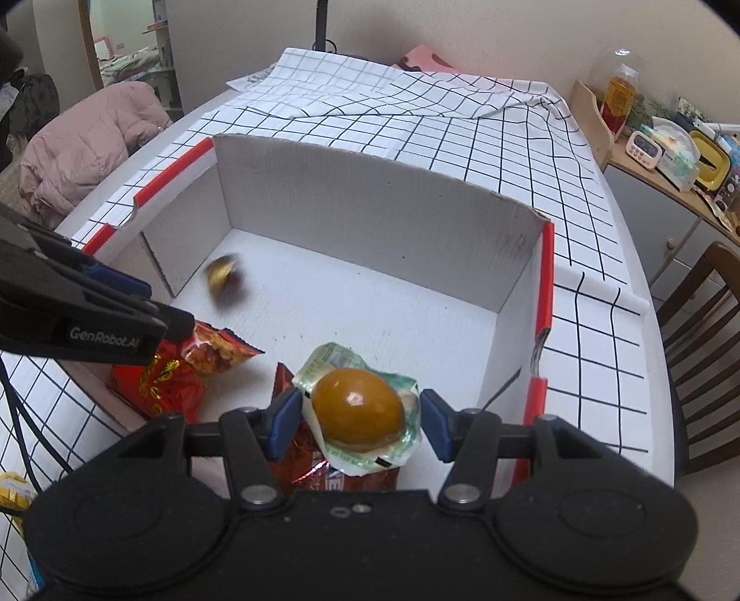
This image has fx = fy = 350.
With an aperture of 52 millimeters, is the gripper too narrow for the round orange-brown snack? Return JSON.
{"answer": false}
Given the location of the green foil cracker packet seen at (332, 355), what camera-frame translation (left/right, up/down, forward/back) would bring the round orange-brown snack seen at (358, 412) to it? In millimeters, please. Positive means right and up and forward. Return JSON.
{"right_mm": -12, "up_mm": 19, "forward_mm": 24}
